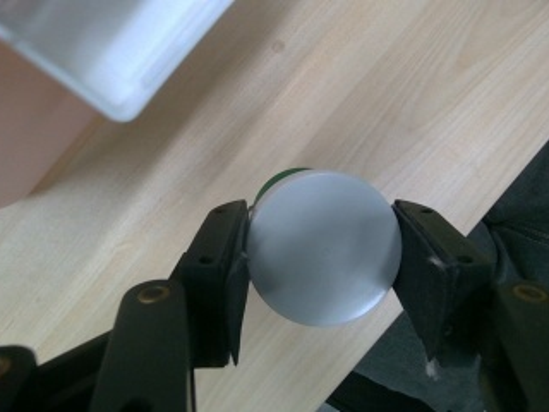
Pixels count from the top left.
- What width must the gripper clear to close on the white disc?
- About 3.7 cm.
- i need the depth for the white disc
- About 8.8 cm.
